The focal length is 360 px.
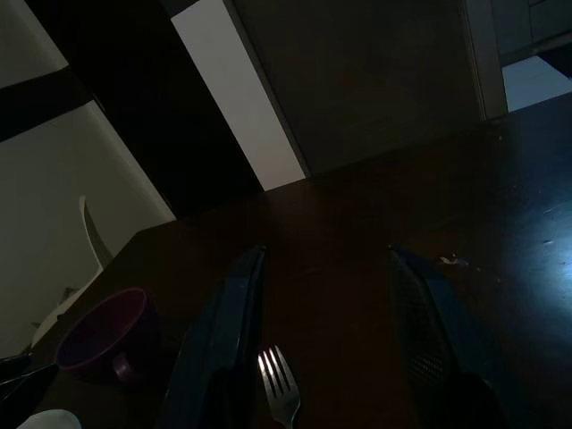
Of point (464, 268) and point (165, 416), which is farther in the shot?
point (464, 268)

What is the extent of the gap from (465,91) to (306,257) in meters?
0.67

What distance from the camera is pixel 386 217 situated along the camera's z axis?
47.2 centimetres

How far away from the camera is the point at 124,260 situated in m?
0.76

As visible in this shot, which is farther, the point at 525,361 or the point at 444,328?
the point at 525,361

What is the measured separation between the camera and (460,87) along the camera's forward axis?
2.873 feet

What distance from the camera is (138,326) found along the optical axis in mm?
367

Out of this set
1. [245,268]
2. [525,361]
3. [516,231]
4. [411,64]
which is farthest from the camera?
[411,64]

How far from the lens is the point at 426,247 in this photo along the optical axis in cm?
38.9

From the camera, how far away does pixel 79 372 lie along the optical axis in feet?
1.12

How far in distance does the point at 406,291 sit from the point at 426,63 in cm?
91.1

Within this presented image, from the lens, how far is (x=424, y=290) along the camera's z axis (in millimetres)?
83

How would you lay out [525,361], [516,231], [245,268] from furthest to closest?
[516,231] → [525,361] → [245,268]

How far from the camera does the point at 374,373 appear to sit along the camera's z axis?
295 mm

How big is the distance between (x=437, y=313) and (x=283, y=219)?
0.52 meters

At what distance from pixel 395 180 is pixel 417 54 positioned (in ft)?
1.58

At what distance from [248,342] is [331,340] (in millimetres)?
291

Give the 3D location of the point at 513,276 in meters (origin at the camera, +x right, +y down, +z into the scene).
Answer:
(0.196, 0.057, 0.312)

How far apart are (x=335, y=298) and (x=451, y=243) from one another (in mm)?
135

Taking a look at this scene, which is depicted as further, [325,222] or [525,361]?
[325,222]

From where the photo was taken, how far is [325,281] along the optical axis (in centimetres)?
41.8

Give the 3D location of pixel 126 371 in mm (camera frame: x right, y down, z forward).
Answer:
(-157, 158, 354)

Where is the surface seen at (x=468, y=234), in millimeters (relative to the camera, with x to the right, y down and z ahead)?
(191, 26, 379)
